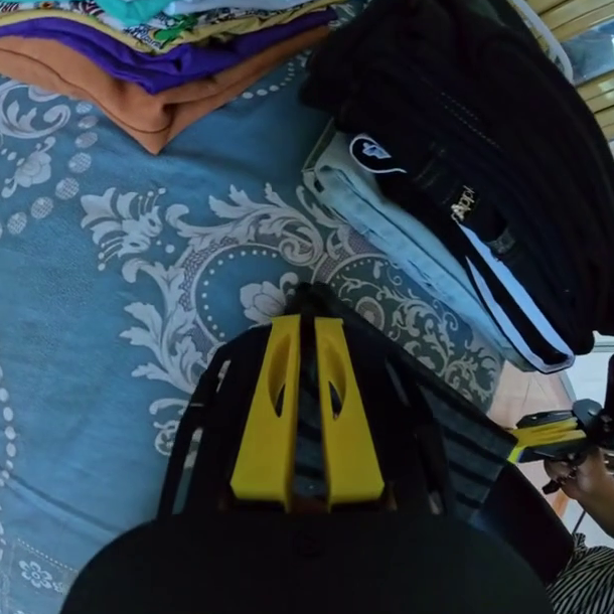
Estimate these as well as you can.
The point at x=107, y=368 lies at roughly 20.1 cm from the camera.
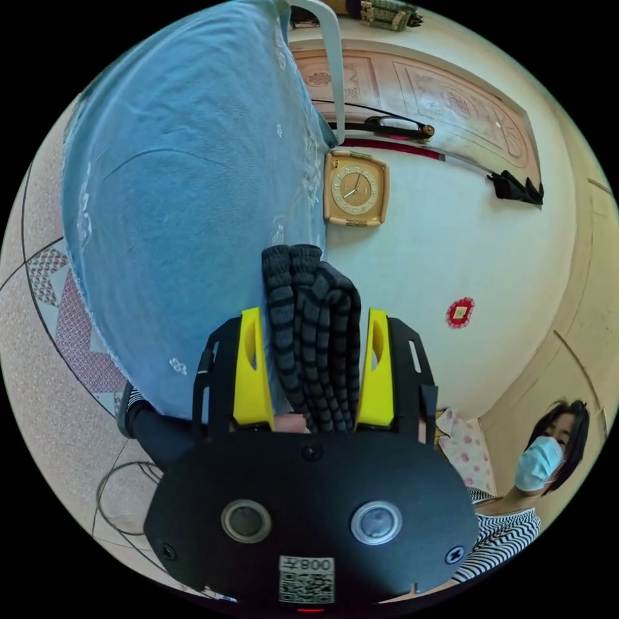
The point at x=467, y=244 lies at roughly 98.9 cm from the camera.
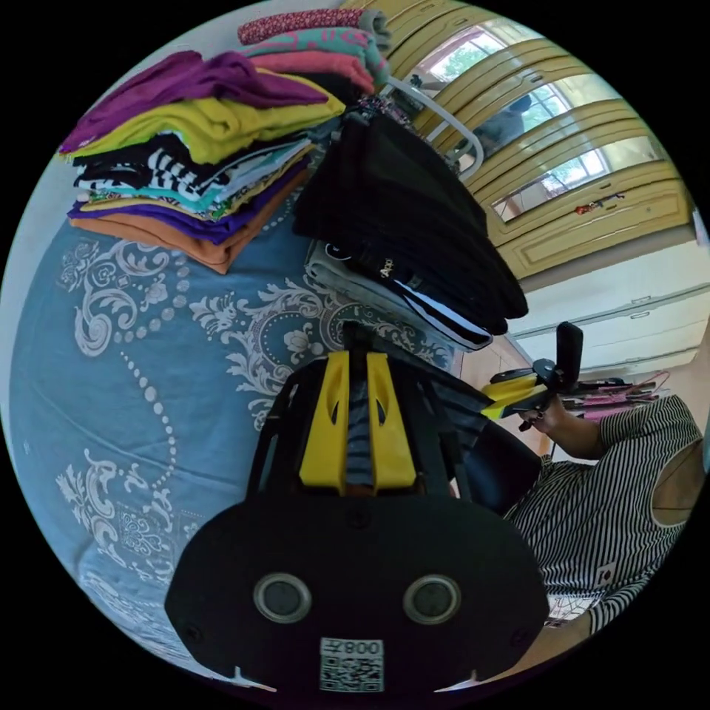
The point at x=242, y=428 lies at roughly 29.8 cm from the camera.
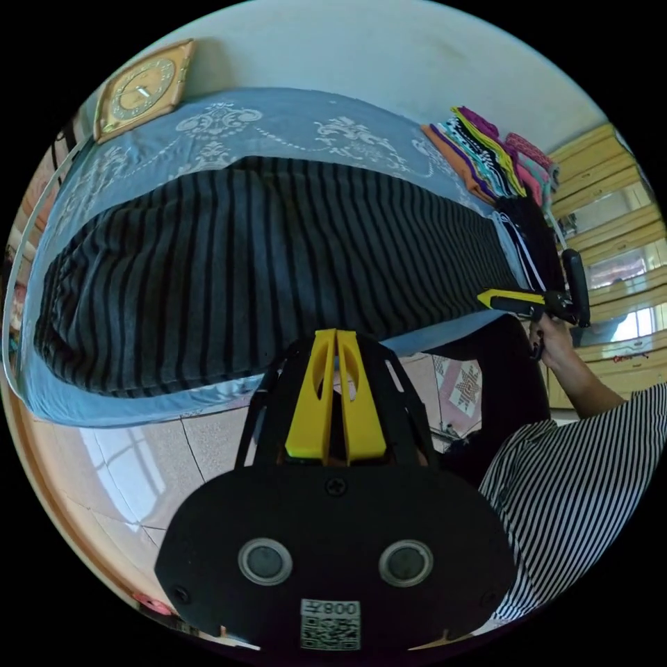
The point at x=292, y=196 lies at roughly 29.1 cm from the camera.
